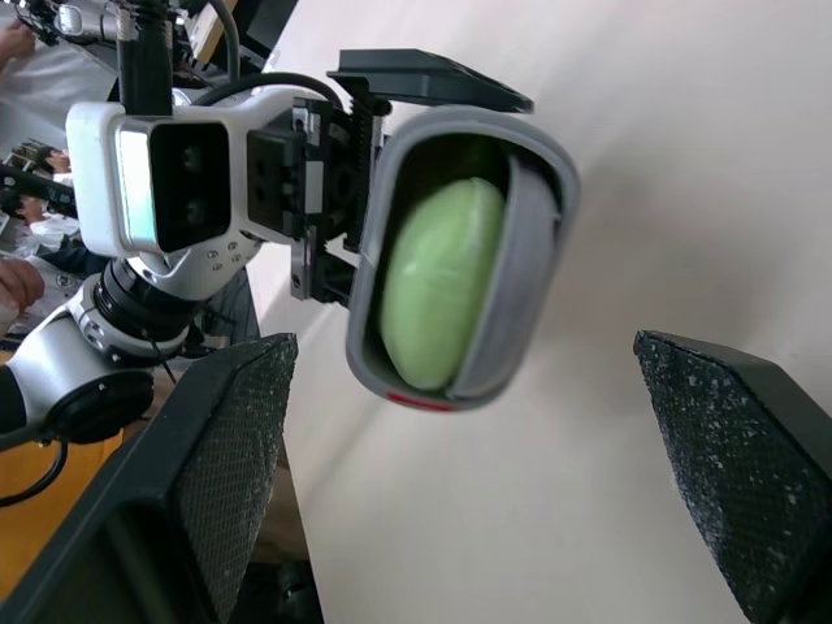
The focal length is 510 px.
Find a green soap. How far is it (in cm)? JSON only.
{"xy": [443, 254], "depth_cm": 10.1}
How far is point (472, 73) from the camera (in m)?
0.149
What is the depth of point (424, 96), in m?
0.160
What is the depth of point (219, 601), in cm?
6.4
